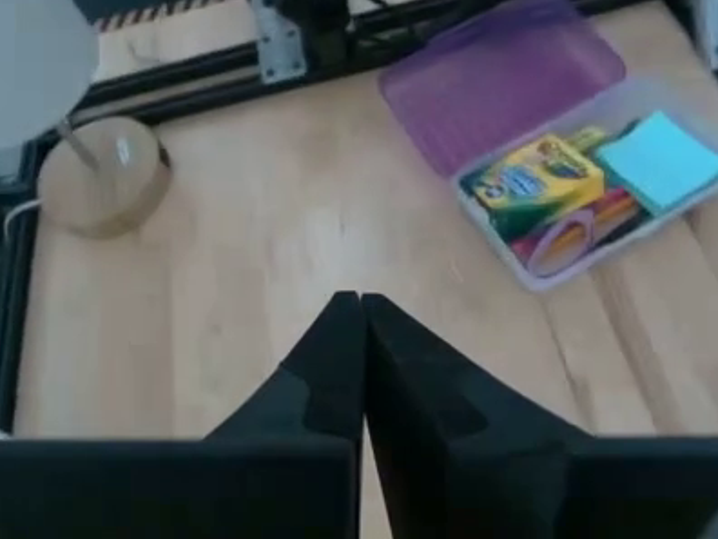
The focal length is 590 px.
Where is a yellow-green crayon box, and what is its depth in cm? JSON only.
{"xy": [544, 180], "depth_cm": 50.9}
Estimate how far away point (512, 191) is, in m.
0.509
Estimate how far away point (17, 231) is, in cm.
63.8
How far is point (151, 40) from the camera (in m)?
0.766
